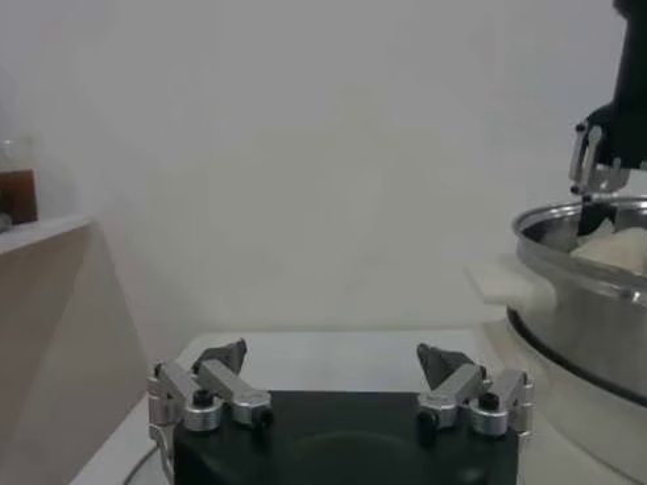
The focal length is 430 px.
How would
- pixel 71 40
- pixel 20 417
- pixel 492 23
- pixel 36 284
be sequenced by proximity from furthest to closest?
pixel 20 417 > pixel 36 284 > pixel 71 40 > pixel 492 23

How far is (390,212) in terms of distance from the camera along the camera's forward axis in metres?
0.635

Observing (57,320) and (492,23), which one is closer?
(492,23)

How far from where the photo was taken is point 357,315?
0.677 metres

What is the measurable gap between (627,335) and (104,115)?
0.692 m

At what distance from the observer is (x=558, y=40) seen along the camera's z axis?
1.815ft

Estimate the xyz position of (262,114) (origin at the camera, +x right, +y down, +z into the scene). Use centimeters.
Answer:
(-8.7, -18.4, 62.2)

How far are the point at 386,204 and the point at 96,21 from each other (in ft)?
1.625

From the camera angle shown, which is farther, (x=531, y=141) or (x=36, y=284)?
(x=36, y=284)

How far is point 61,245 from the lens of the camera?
2.336ft

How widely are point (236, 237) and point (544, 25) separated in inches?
20.05

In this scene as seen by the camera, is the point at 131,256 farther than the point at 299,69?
Yes

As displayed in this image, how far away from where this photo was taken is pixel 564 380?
0.280 metres

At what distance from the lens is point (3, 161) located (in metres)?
0.606

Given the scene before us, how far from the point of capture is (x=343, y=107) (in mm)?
606

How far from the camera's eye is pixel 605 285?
0.245m

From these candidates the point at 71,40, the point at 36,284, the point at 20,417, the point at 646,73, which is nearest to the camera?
the point at 646,73

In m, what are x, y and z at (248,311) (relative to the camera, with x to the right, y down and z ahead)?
(-0.122, 0.112, 0.699)

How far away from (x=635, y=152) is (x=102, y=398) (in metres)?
0.856

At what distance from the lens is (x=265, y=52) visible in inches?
23.60

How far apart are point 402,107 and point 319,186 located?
15.9 cm

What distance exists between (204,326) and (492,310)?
0.456m

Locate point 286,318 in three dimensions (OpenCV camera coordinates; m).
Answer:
(-0.059, 0.121, 0.693)
